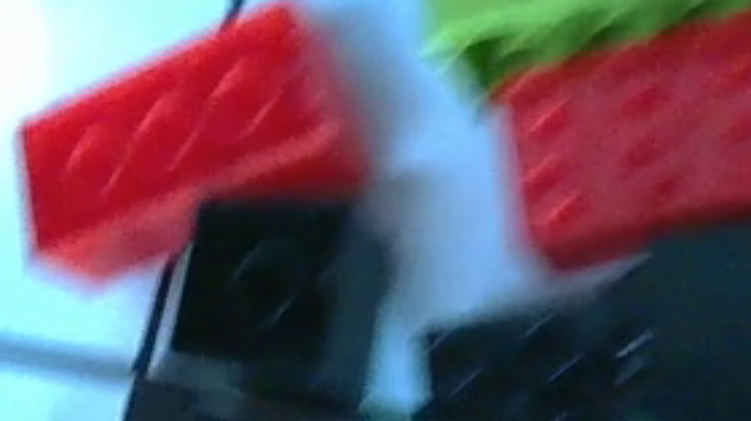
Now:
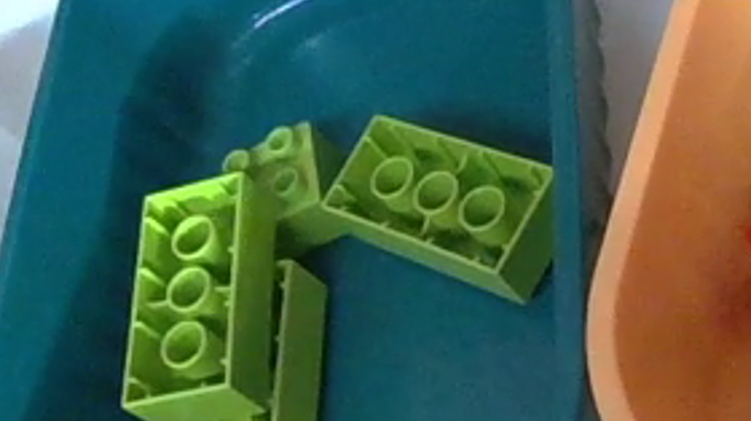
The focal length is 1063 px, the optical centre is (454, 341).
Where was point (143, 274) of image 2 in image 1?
out of view
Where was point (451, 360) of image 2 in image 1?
out of view
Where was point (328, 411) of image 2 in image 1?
out of view
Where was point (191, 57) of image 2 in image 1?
out of view
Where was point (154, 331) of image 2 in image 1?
out of view
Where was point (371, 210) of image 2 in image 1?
out of view
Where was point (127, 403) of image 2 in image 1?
out of view
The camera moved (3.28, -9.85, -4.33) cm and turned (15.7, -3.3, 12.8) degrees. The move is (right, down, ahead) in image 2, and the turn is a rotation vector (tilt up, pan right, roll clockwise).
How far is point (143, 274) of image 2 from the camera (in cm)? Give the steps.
In image 1: out of view, so can't triangulate
Estimated depth ~ 28.3 cm
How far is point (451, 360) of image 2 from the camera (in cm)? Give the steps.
In image 1: out of view, so can't triangulate
Estimated depth ~ 28.3 cm
